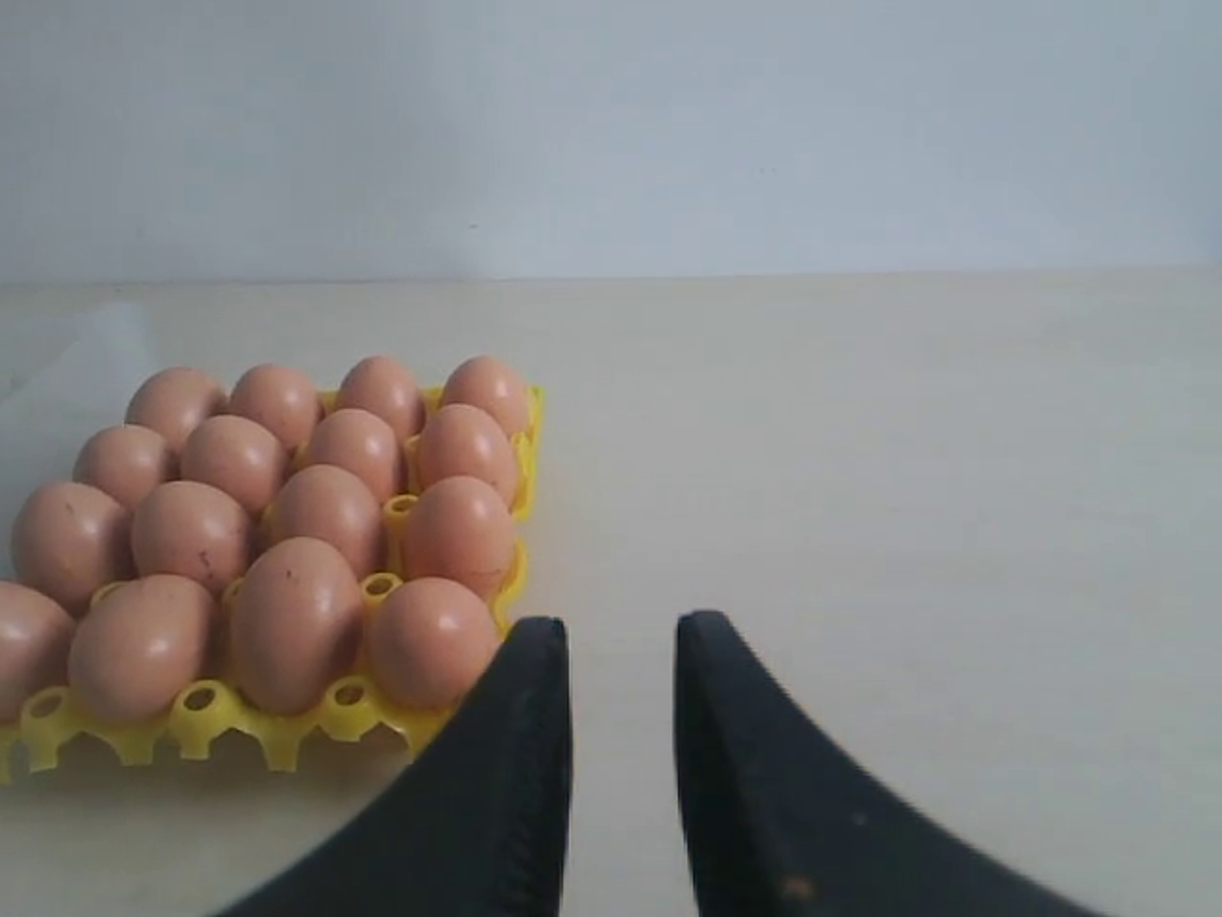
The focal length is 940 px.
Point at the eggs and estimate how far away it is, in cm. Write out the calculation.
Pixel: (327, 509)
Edge pixels: (275, 500), (383, 532)
Size in pixels = sqrt((383 - 275)^2 + (532 - 500)^2) = 113 px
True size ≈ 4.1 cm
Depth = focal length * true size / size in pixels = 940 * 4.1 / 113 = 34.1 cm
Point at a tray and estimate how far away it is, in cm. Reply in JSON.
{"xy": [268, 734], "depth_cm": 31.1}
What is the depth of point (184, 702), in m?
0.306
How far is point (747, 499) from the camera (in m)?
0.464
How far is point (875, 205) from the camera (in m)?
0.669
